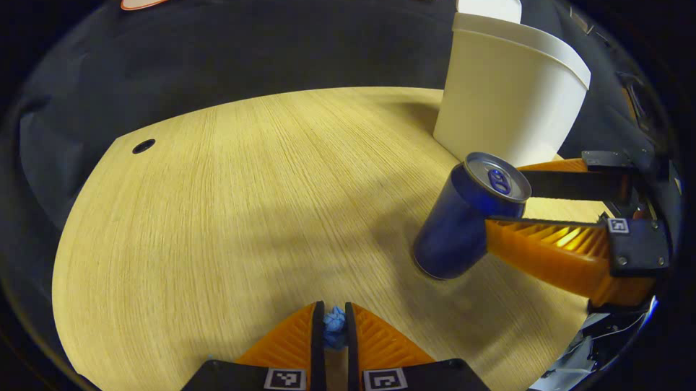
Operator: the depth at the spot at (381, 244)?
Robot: 20.5 cm
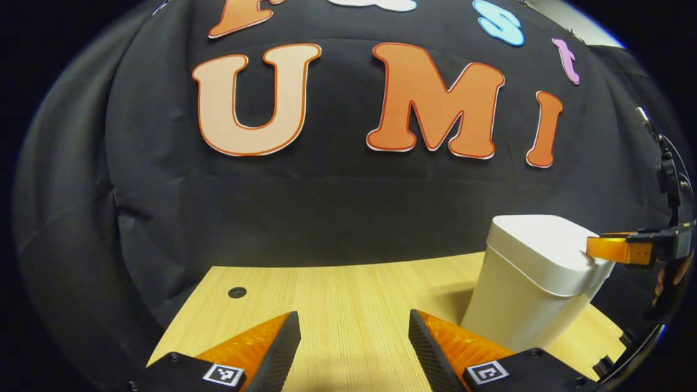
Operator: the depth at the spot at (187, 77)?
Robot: 37.7 cm
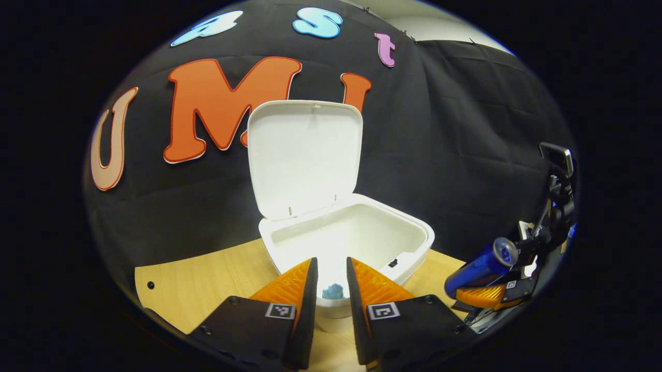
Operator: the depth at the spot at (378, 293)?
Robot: 8.5 cm
